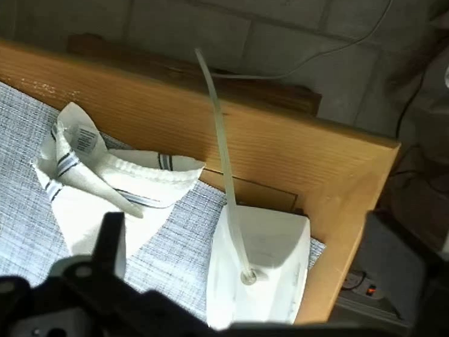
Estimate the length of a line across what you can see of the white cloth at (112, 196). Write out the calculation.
Physical size ≈ 16.3 cm
Endpoints: (36, 162), (165, 221)
Size in pixels = sqrt((165 - 36)^2 + (221 - 162)^2) = 142 px
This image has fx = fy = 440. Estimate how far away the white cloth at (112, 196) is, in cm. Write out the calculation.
Distance from the camera = focal length * physical size / size in pixels = 440 * 16.3 / 142 = 50.5 cm
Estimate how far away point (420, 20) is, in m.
1.003
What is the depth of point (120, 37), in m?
1.191
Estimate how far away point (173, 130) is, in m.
0.512
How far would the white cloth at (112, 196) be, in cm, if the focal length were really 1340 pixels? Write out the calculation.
Distance from the camera = focal length * physical size / size in pixels = 1340 * 16.3 / 142 = 153.8 cm
